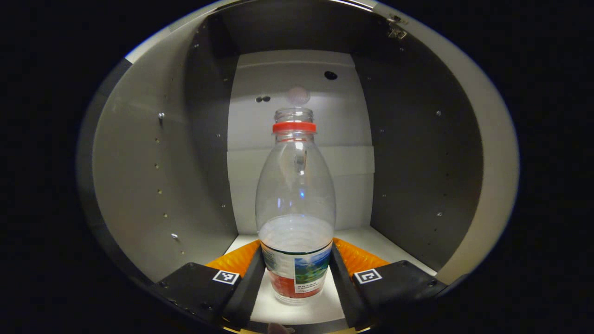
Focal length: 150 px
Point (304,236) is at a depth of 89 mm.
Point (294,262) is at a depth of 86 mm.
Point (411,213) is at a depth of 193 mm.
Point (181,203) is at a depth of 152 mm.
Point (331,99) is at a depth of 334 mm.
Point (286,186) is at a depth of 94 mm.
